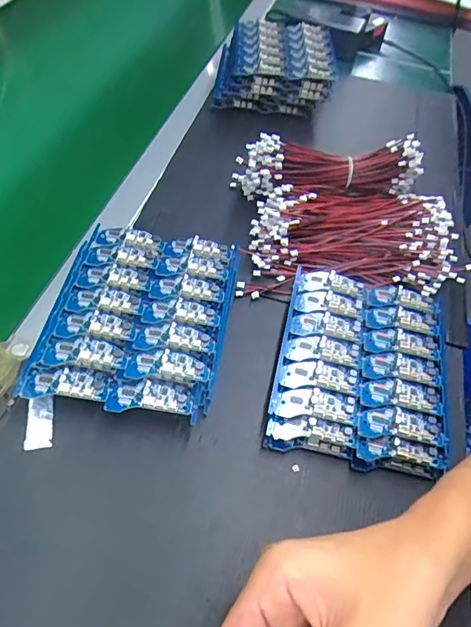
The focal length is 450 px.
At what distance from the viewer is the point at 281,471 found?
353 mm

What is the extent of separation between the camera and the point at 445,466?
34.1cm

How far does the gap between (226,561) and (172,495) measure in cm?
5.9

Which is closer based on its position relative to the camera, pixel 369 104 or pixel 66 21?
pixel 369 104

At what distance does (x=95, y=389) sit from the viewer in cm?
34.9

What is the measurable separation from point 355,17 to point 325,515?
0.724 metres

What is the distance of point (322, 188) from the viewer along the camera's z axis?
500mm

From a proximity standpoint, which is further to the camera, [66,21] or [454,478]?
[66,21]

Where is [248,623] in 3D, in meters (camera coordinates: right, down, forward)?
(0.006, 0.135, 0.197)

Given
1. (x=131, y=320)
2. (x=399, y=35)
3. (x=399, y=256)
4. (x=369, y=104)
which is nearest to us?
(x=131, y=320)

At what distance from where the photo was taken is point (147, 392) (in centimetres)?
34.7

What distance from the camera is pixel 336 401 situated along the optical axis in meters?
0.359

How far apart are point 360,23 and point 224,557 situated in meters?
0.736

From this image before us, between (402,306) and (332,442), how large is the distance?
0.148 m

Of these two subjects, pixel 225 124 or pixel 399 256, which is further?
pixel 225 124

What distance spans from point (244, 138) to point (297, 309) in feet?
0.894

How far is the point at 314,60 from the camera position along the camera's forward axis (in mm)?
583

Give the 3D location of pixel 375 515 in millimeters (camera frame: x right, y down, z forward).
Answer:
(104, 150, 337)

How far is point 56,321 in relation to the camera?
1.233ft

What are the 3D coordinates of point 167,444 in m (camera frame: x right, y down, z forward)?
(-0.054, 0.103, 0.357)

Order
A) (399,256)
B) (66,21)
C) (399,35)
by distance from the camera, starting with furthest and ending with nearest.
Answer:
1. (66,21)
2. (399,35)
3. (399,256)

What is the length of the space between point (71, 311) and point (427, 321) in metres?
0.313

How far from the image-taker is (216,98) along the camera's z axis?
0.618m
